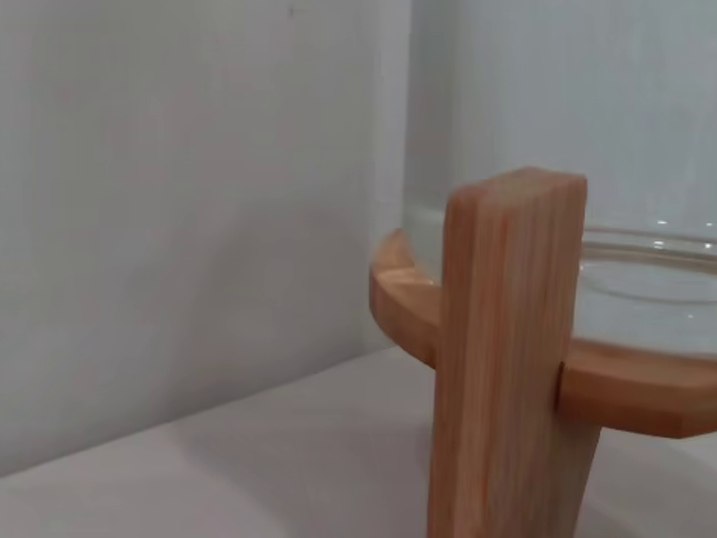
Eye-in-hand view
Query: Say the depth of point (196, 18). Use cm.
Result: 36cm
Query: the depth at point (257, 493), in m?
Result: 0.33m
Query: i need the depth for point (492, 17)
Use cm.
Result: 21cm
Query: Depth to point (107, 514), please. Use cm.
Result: 32cm
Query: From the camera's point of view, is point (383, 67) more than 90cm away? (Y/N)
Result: N
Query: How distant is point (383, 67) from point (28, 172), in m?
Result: 0.17m
